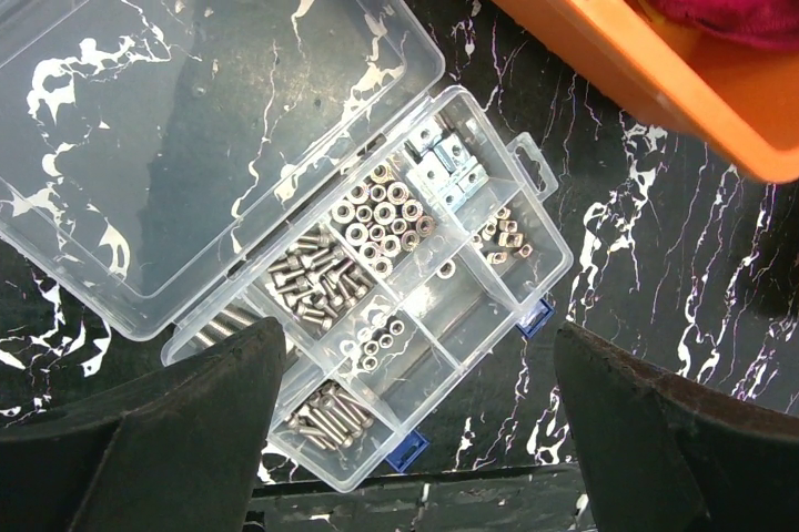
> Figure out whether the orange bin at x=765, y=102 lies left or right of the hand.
right
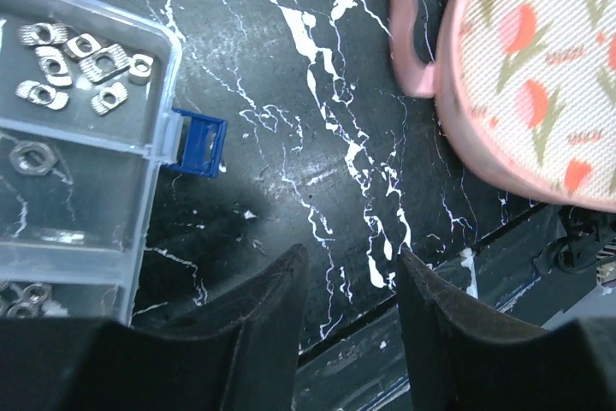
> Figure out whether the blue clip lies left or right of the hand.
left
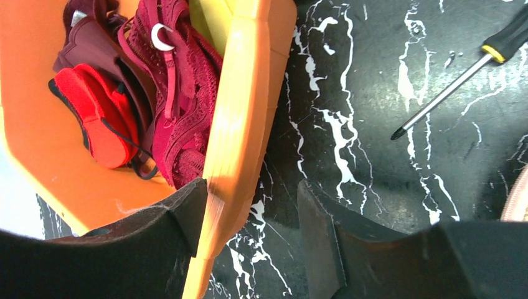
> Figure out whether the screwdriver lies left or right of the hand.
right
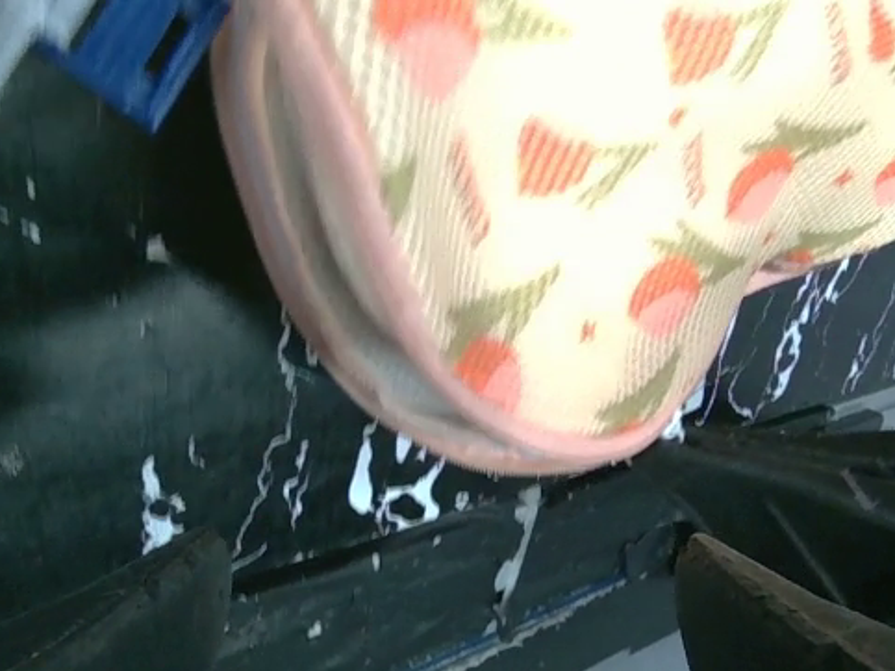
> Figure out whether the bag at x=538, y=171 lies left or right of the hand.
right
